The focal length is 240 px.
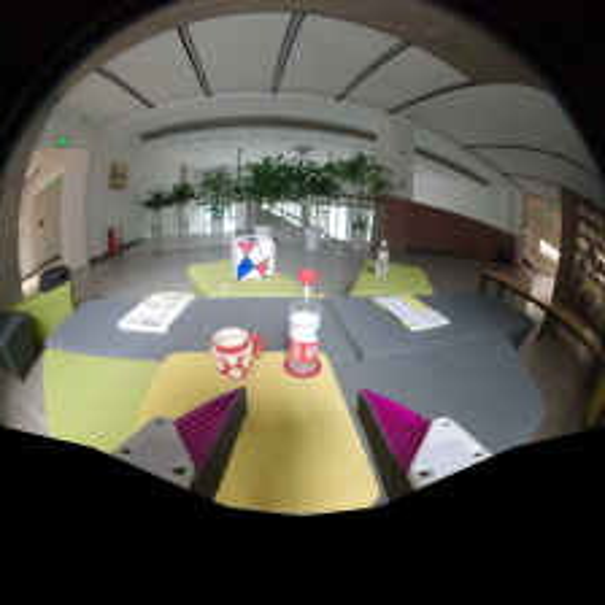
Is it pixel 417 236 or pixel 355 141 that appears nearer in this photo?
pixel 417 236

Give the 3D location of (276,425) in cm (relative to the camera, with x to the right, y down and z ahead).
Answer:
(-4.7, 22.3, 38.5)

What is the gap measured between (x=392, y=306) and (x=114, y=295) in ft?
8.671

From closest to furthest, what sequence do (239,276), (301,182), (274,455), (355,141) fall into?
(274,455)
(239,276)
(301,182)
(355,141)

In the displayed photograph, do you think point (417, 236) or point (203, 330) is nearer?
point (203, 330)

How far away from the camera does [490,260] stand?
555.5cm

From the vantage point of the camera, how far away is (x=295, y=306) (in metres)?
0.463

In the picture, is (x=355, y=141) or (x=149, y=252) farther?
(x=355, y=141)

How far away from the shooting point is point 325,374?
1.737 ft

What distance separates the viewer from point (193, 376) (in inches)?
19.09

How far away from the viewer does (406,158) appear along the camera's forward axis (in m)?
3.867

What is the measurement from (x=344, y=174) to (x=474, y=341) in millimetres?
4029

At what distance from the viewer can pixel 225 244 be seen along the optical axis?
15.403ft

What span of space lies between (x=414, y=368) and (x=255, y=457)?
0.505 meters

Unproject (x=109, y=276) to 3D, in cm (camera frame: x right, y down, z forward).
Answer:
(-284.3, -36.7, 256.0)

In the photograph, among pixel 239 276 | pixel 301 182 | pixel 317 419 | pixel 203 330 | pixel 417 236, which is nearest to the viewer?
pixel 317 419

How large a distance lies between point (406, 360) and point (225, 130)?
260.38 inches

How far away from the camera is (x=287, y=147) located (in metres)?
6.756

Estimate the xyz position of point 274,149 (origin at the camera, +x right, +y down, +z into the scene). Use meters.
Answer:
(-1.025, -5.413, 7.120)

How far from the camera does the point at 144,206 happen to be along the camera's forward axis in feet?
17.767

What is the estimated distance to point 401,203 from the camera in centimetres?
429.8

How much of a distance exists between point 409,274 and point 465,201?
956.4 cm

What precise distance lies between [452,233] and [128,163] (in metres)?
8.527
